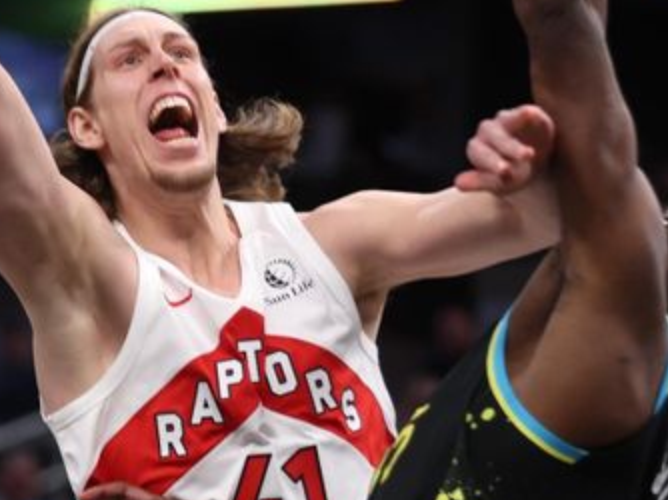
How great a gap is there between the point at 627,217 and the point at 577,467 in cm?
39

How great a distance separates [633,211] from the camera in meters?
3.67

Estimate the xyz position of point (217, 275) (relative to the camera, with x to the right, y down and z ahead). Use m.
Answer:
(-0.22, 0.05, 4.94)

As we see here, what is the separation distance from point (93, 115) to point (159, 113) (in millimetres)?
166

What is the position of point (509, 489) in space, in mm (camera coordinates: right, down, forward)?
(249, 341, 3814)

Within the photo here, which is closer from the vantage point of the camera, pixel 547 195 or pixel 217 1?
pixel 547 195

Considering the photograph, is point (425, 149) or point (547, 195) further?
point (425, 149)

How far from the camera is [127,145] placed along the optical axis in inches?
197

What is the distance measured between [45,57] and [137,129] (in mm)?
18188

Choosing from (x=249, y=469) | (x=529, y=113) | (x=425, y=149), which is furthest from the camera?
(x=425, y=149)

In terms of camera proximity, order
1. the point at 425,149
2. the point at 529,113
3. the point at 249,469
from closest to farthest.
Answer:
the point at 529,113
the point at 249,469
the point at 425,149

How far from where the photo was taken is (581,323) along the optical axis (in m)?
3.70

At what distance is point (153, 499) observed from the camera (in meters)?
4.50

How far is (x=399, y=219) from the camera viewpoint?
5035mm

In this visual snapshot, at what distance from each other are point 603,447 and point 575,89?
20.4 inches

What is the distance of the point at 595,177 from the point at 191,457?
4.12 feet

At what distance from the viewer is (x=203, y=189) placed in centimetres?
498

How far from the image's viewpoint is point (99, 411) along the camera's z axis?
4684mm

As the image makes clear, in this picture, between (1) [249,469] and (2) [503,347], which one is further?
(1) [249,469]

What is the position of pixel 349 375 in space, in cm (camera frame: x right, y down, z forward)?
(3, 23, 489)

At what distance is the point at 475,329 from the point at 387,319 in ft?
11.2

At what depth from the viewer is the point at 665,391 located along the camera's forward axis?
382 centimetres

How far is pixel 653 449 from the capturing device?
12.7 ft
